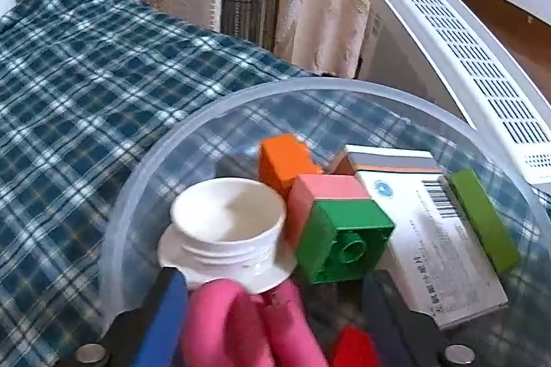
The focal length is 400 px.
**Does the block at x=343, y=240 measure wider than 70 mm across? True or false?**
false

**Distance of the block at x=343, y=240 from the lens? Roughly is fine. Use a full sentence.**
The z-distance from the camera to the block at x=343, y=240 is 161 mm.

